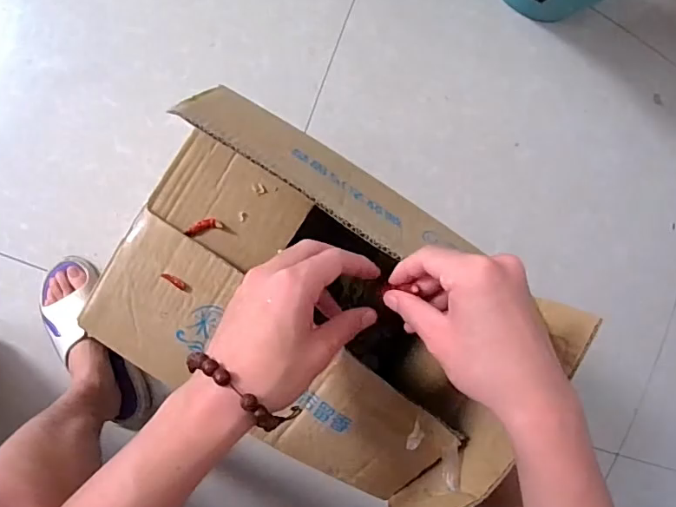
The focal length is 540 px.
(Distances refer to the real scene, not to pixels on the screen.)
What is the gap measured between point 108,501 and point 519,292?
0.274 meters

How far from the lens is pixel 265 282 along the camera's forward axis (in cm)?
33.4

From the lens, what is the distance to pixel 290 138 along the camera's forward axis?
0.456 metres

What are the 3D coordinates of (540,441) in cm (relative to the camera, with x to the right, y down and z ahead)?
(12.4, 10.9, 29.0)

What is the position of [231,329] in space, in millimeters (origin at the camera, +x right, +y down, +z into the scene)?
(-67, 48, 328)

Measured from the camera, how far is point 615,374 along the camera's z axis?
0.890 meters

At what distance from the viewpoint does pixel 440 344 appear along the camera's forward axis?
330 mm

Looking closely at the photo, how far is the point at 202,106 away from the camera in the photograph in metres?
0.398

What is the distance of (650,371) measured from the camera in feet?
2.955

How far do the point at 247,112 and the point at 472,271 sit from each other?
0.252m

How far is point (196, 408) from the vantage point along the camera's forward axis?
0.982ft

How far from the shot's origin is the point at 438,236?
1.557ft

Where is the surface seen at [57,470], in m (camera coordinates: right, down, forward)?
(-0.239, 0.183, 0.383)

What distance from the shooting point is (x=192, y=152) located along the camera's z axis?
1.595 feet

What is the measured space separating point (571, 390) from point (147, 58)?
29.73 inches

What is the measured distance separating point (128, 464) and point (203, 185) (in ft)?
0.937
